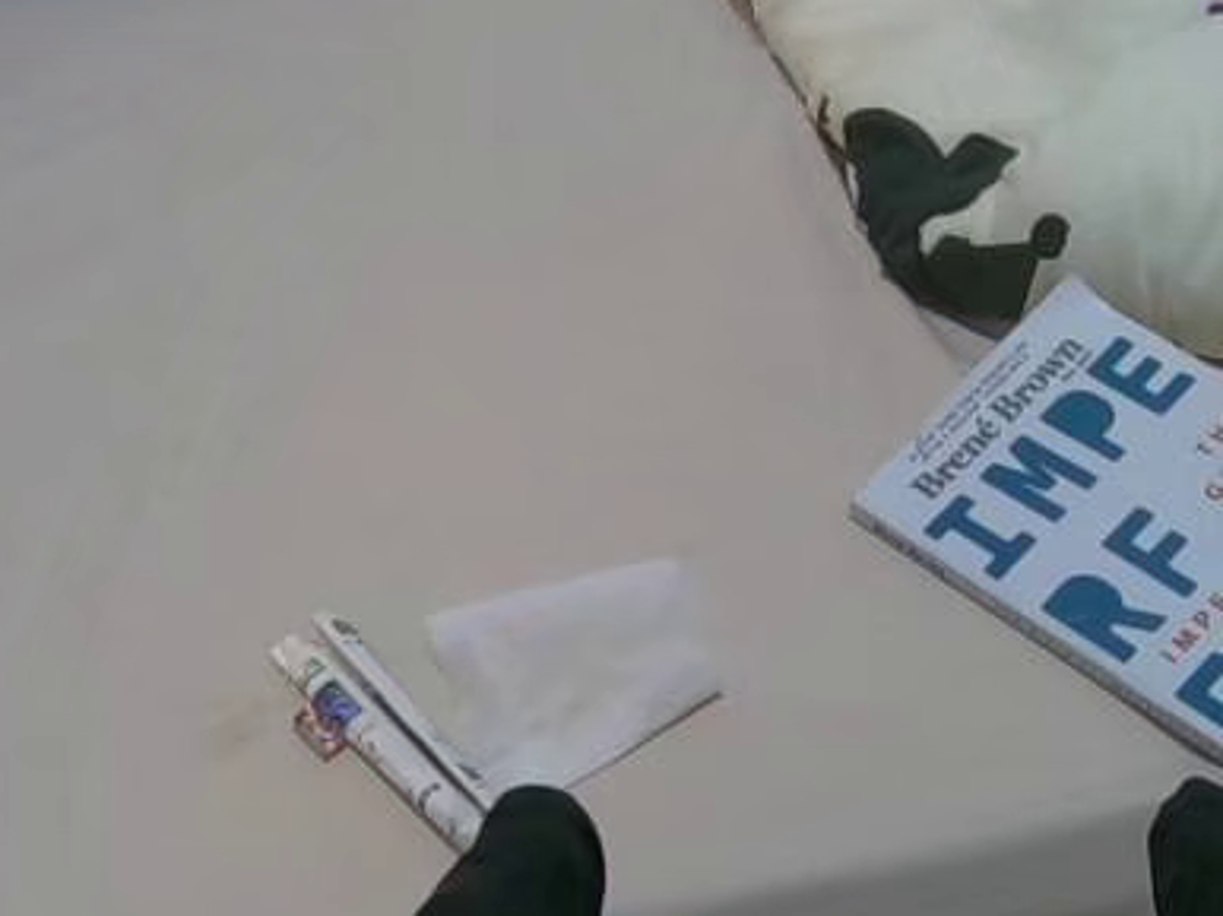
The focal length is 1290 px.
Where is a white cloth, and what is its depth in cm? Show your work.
Location: (565, 673)
Endpoints: (461, 710), (706, 644)
Span in the image = √((706 − 461)² + (710 − 644)²) = 254 px
True span ≈ 9.2 cm
Distance = focal length × true span / span in the image = 1290 × 9.2 / 254 = 46.7 cm
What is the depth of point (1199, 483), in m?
0.50
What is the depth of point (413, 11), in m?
0.84
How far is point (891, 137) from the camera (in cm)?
63.4
